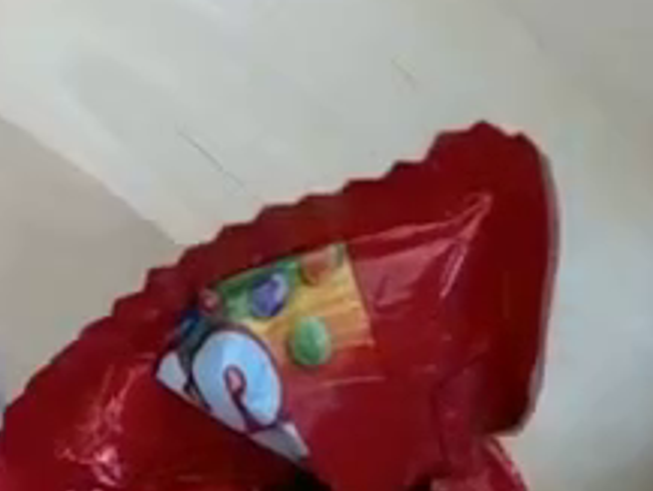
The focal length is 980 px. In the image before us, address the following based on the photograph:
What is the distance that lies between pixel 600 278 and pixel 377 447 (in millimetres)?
170

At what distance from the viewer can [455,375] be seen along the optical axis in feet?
0.312

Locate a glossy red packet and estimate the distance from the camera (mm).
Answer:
[293, 359], 94 mm

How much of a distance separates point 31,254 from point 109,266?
0.019 meters

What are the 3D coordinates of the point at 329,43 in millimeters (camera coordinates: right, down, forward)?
(0, -48, 241)

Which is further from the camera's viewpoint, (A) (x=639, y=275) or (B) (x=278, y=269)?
(A) (x=639, y=275)

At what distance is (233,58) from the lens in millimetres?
237

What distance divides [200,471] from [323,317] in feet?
0.077

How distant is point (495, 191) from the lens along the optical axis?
0.097m

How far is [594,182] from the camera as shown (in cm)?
25.1

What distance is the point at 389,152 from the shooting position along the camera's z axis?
0.243 metres

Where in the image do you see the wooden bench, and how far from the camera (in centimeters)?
(37, 31), 23.0 centimeters

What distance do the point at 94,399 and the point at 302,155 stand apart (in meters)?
0.141

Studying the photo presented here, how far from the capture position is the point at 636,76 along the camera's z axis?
25.3cm

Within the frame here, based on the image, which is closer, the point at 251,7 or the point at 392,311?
the point at 392,311

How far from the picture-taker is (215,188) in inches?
9.31

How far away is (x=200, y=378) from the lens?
0.319 ft

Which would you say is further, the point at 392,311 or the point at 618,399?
the point at 618,399

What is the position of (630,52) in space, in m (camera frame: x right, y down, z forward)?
(0.074, -0.047, 0.253)
